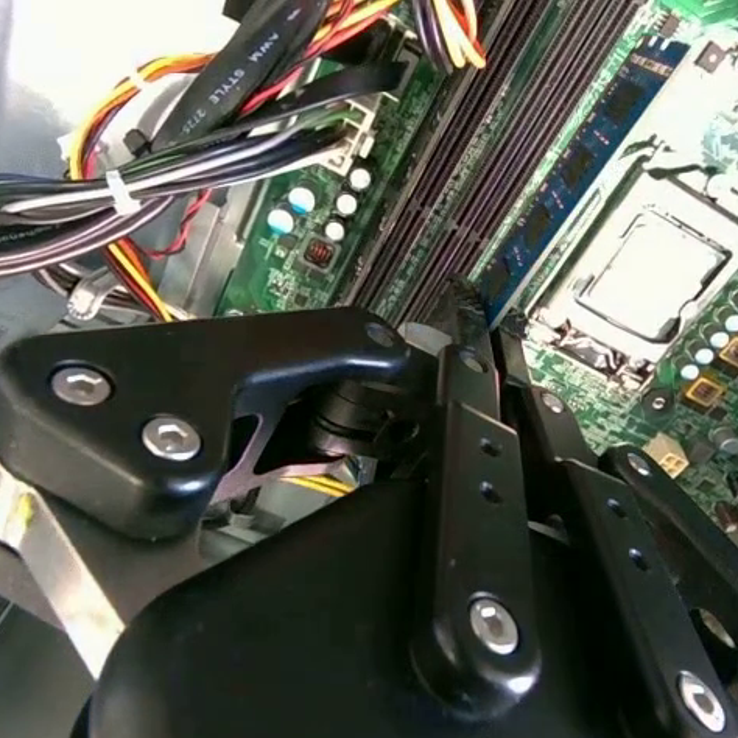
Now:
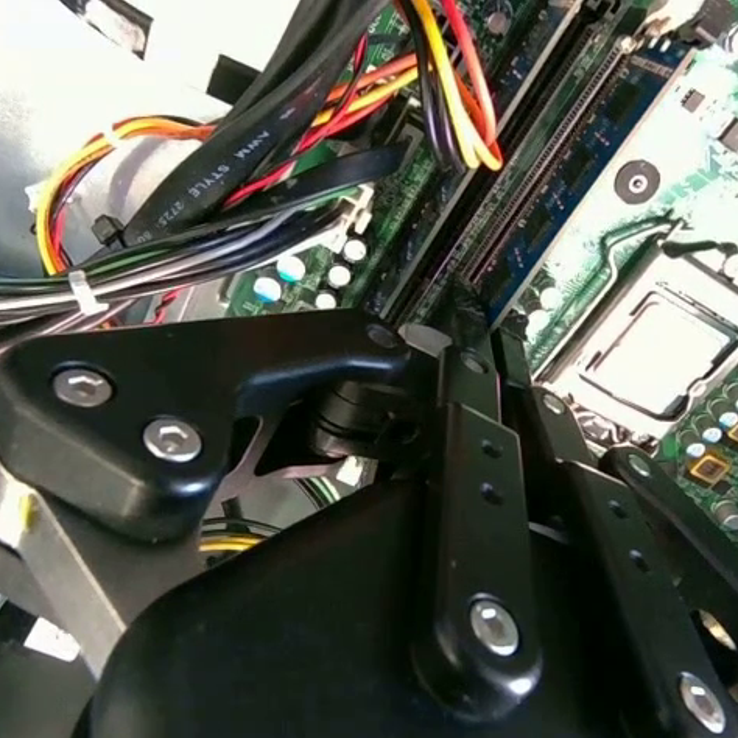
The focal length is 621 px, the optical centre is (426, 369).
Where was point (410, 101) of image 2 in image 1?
[406, 34]
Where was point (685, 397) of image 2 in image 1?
[677, 320]
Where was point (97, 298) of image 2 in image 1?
[131, 194]
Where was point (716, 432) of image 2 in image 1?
[708, 353]
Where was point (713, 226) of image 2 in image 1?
[696, 149]
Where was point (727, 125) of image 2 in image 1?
[703, 48]
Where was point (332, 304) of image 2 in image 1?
[340, 236]
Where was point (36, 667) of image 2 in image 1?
hidden
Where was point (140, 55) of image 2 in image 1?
out of view
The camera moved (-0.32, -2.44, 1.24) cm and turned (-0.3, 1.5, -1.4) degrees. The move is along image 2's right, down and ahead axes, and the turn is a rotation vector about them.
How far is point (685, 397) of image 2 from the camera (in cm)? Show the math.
Match in image 1: (677, 320)
Lens distortion: small
Corrected for the turn = (677, 320) rotated by (0.3, -1.5, 1.4) degrees = (660, 323)
Disparity in y = 323 − 397 = -74 px
Pixels from centre = 323 − 369 = -46 px
Depth = (focal length × move down − pixels from centre × move ahead) / disparity = (621 × (-2.44) − (-46) × 1.24) / (-74) = (-1515.24 − (-57.04)) / (-74) = -1458.2 / (-74) = 19.7 cm
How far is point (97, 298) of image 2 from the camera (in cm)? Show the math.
Match in image 1: (131, 194)
Lens distortion: small
Corrected for the turn = (131, 194) rotated by (0.3, -1.5, 1.4) degrees = (115, 181)
Disparity in y = 181 − 298 = -117 px
Pixels from centre = 181 − 369 = -188 px
Depth = (focal length × move down − pixels from centre × move ahead) / disparity = (621 × (-2.44) − (-188) × 1.24) / (-117) = (-1515.24 − (-233.12)) / (-117) = -1282.12 / (-117) = 11.0 cm
